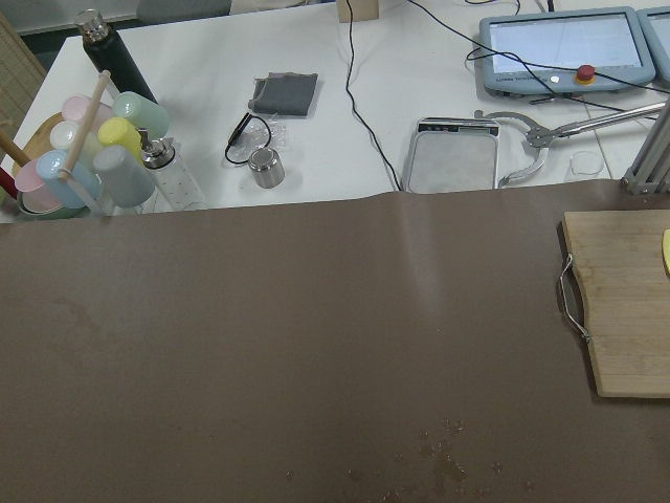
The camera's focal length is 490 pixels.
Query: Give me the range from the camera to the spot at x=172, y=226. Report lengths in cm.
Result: 74.5 centimetres
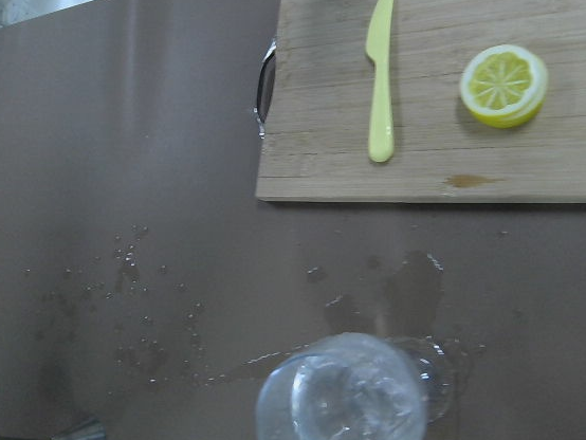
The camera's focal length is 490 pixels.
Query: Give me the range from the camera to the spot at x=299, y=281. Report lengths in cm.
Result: 45.6 centimetres
